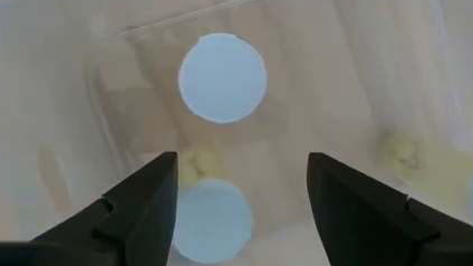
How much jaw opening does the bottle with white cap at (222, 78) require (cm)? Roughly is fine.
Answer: 3 centimetres, roughly.
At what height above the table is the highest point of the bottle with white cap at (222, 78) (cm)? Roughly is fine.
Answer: Its top is 7 centimetres up.
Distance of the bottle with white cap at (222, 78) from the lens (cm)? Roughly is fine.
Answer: Roughly 11 centimetres from the viewpoint.
